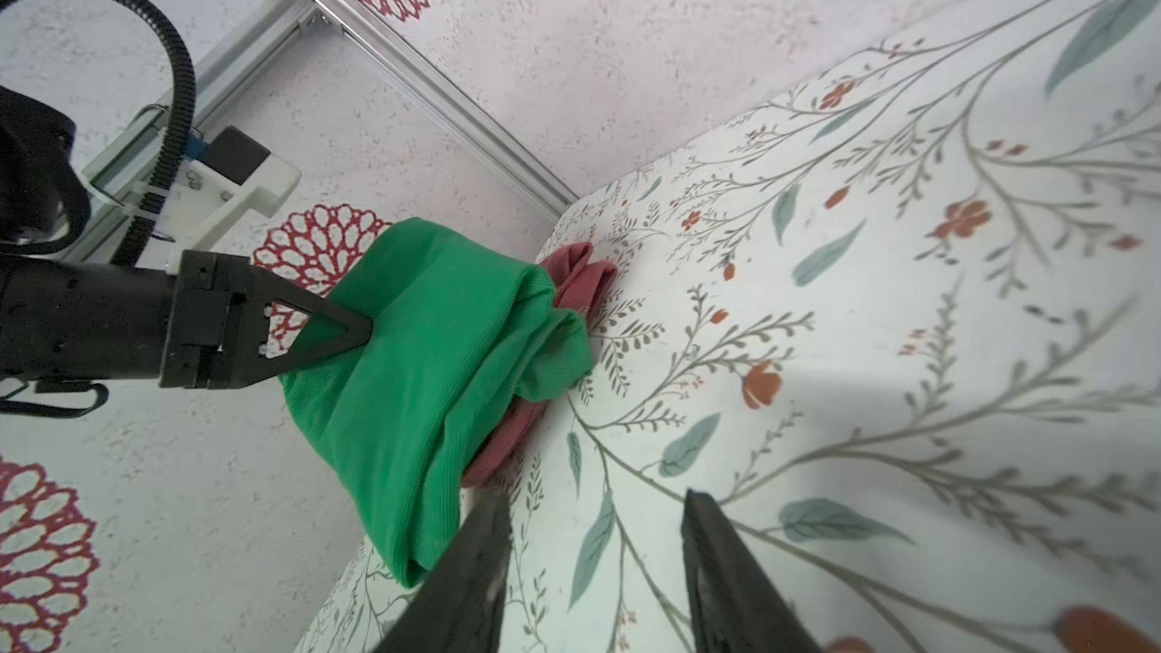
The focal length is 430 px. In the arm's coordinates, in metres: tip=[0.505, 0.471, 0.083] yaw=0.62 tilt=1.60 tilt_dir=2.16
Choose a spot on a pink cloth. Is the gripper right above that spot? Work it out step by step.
Pink cloth: at (581, 278)
Spot straight below the gripper: (749, 617)
Offset right in the image ≈ -0.032 m
Offset up in the image ≈ 0.195 m
Image right, in the arm's axes = (cos(yaw), sin(yaw)) = (cos(0.62), sin(0.62)) = (0.814, 0.581)
Image up, in the arm's axes = (-sin(yaw), cos(yaw)) = (-0.581, 0.814)
Move = offset right × image right + offset up × image up = -0.032 × (0.814, 0.581) + 0.195 × (-0.581, 0.814) = (-0.139, 0.140) m
New position = tip + move = (0.505, 0.471) + (-0.139, 0.140) = (0.366, 0.611) m
Length of the move = √((-0.139)² + 0.140²) = 0.197 m
Lined up (within 0.02 m)? 0.197 ≥ 0.02, so no
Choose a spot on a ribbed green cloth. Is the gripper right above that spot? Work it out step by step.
Ribbed green cloth: at (397, 408)
Spot straight below the gripper: (749, 617)
Offset right in the image ≈ -0.141 m
Offset up in the image ≈ 0.135 m
Image right, in the arm's axes = (cos(yaw), sin(yaw)) = (cos(0.62), sin(0.62)) = (0.814, 0.581)
Image up, in the arm's axes = (-sin(yaw), cos(yaw)) = (-0.581, 0.814)
Move = offset right × image right + offset up × image up = -0.141 × (0.814, 0.581) + 0.135 × (-0.581, 0.814) = (-0.193, 0.028) m
New position = tip + move = (0.505, 0.471) + (-0.193, 0.028) = (0.312, 0.499) m
Length of the move = √((-0.193)² + 0.028²) = 0.195 m
Lined up (within 0.02 m)? 0.195 ≥ 0.02, so no
